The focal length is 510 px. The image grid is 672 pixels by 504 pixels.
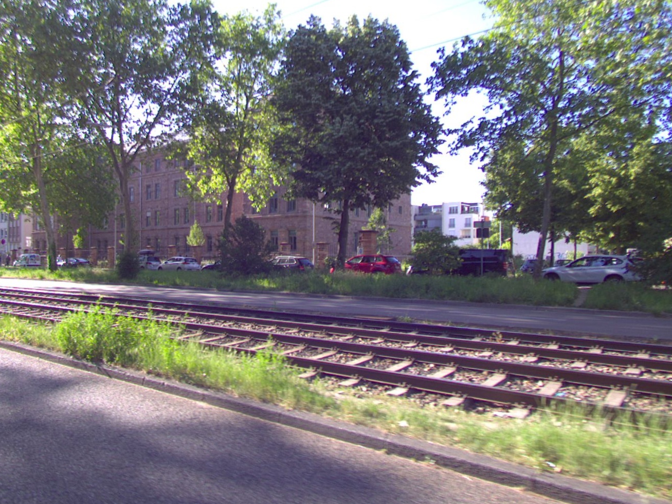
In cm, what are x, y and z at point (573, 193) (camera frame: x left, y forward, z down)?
(-1469, 3434, -356)

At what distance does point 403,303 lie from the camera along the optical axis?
63.6 ft

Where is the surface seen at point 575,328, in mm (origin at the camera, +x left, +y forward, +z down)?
(-5379, 12508, 1682)

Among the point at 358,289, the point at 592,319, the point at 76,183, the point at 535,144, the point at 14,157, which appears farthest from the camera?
the point at 14,157

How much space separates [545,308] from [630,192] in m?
18.8

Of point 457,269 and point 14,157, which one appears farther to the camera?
point 14,157

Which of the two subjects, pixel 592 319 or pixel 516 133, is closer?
pixel 592 319

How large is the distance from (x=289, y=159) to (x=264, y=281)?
789 cm

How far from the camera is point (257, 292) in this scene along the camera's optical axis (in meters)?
23.9

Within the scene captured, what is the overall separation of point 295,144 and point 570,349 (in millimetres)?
20752

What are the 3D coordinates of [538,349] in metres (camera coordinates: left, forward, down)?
(-3.57, 9.75, 1.69)

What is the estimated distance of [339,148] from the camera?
76.5 feet

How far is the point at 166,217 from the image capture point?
68837 millimetres

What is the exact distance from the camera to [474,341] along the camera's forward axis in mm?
10378

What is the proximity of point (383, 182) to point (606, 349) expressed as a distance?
16.2 m

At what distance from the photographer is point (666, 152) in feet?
106

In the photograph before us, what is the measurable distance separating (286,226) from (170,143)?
1853 cm

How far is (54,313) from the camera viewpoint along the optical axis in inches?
537

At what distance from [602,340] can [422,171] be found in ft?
67.8

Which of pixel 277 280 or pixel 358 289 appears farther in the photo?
pixel 277 280

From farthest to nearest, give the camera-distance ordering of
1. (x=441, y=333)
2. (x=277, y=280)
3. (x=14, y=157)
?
(x=14, y=157) > (x=277, y=280) > (x=441, y=333)

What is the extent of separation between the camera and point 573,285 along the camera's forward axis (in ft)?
71.9

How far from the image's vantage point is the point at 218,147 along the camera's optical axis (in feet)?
97.8
